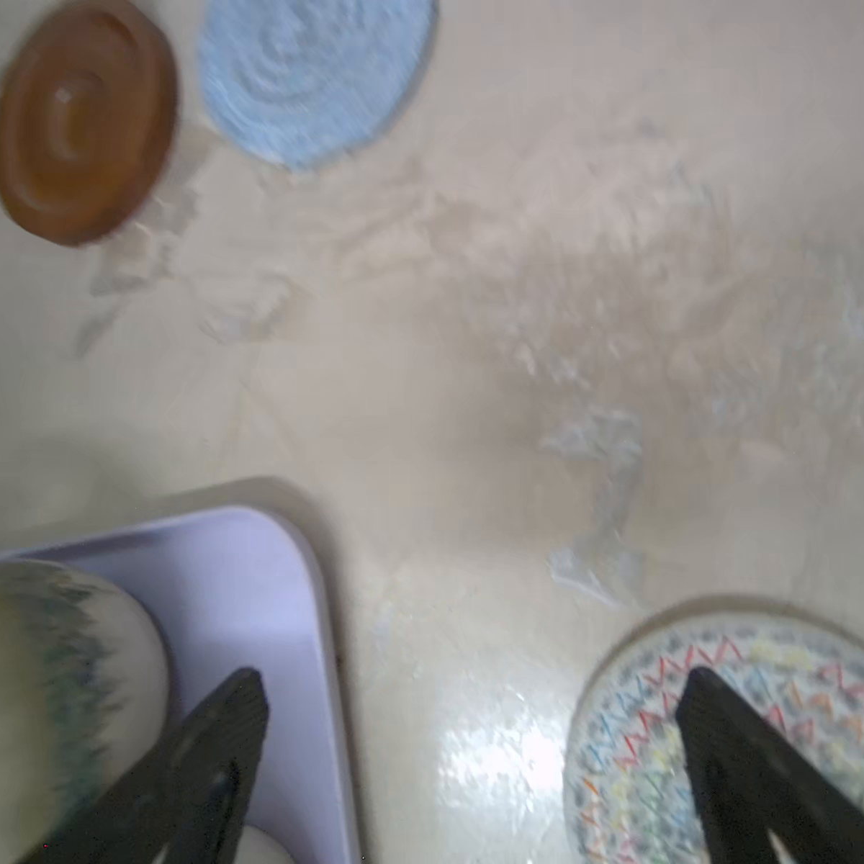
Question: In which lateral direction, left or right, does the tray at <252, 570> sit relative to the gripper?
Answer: Left

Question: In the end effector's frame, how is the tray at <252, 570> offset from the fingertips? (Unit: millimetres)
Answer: 84 millimetres to the left, 45 millimetres down, 85 millimetres forward

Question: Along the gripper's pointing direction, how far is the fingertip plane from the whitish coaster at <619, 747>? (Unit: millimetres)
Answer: 30 millimetres

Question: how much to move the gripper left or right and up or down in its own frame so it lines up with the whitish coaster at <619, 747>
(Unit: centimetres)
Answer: 4.6 centimetres to the right, 6.2 centimetres down

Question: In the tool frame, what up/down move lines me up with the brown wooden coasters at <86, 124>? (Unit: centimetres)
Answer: 10.3 centimetres up

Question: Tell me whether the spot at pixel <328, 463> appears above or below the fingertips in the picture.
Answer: Above

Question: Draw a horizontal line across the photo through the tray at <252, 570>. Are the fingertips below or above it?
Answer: Below

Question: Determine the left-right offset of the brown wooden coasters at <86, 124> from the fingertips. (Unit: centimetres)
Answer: 17.9 centimetres to the left

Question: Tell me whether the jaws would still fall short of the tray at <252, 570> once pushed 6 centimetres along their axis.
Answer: Yes

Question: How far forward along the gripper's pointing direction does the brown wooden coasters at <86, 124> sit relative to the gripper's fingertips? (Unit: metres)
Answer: 0.205 metres

